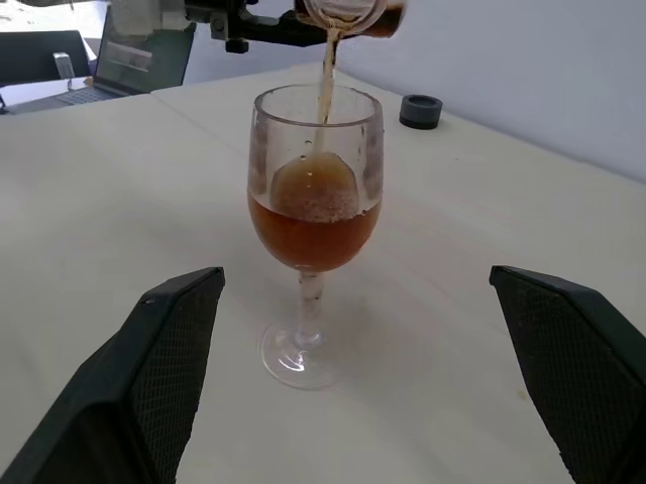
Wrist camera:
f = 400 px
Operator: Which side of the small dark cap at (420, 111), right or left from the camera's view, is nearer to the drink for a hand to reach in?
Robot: Left.
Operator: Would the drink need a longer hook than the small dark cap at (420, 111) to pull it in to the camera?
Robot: No.
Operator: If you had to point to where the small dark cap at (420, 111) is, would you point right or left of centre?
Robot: Right.
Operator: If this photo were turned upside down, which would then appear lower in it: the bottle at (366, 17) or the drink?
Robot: The bottle.
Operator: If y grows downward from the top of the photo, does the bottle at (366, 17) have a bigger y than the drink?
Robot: No.
